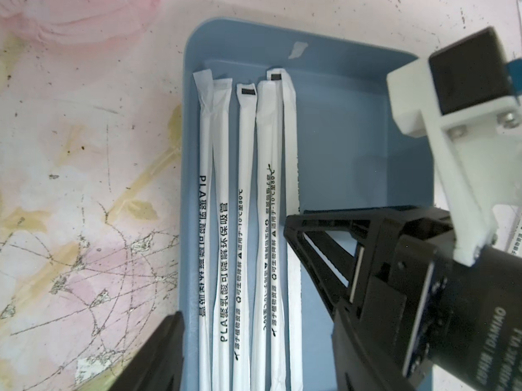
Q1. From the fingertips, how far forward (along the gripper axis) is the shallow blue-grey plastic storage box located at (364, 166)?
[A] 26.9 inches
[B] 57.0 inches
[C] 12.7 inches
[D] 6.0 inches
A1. D

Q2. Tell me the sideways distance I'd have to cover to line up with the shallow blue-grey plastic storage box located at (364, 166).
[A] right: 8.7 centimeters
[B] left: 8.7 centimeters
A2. A

